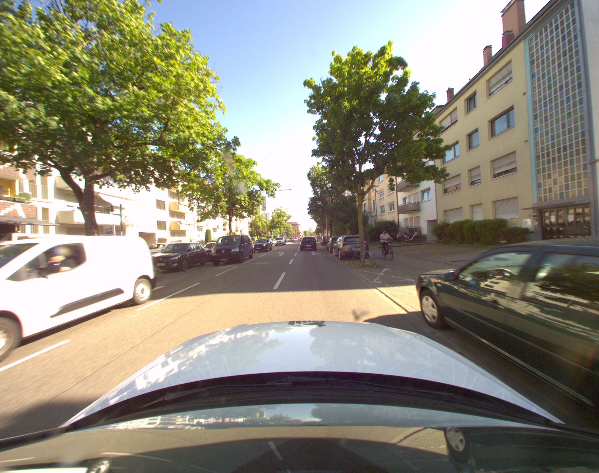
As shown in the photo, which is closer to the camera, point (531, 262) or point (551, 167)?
point (531, 262)

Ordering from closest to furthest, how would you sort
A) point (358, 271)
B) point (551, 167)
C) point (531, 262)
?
point (531, 262), point (358, 271), point (551, 167)

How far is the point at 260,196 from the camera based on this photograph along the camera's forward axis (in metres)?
21.7

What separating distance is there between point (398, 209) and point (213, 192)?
2431 centimetres

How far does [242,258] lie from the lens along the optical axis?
1490 cm

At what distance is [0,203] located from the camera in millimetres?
13097

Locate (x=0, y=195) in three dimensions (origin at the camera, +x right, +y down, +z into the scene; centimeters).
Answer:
(-1932, -252, 1428)

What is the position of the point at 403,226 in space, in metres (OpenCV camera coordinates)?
(13.47, -1.17, 30.24)

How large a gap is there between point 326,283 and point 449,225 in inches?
680

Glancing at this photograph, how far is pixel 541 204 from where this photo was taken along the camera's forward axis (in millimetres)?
12305

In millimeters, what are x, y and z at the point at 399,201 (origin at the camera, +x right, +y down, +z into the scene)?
(13286, -4588, 31132)

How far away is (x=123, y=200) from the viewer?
73.0 feet

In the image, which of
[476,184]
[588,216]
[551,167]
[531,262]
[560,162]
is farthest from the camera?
[476,184]

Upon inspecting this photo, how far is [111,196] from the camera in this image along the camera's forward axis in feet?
68.3

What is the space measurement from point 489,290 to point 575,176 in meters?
14.1

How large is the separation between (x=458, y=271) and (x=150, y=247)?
23.8 feet

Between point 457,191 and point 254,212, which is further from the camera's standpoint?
point 254,212

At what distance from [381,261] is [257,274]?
655cm

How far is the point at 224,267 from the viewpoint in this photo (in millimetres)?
12729

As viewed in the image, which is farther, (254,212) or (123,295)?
(254,212)

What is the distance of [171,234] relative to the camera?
106 feet

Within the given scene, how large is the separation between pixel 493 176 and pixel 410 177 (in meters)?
10.4

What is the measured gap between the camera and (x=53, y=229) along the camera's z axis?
17.1 metres
